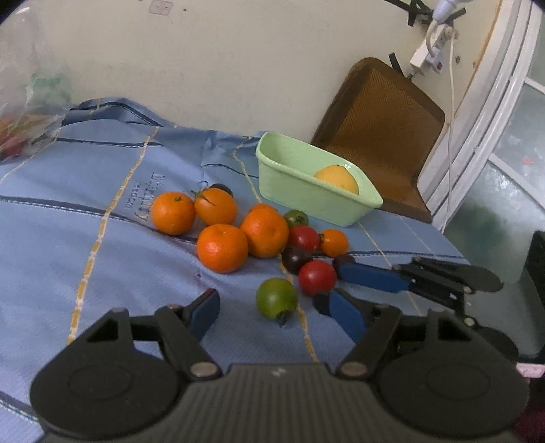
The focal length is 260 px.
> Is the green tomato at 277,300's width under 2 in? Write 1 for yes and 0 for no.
1
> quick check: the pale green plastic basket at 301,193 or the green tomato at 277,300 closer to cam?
Looks like the green tomato.
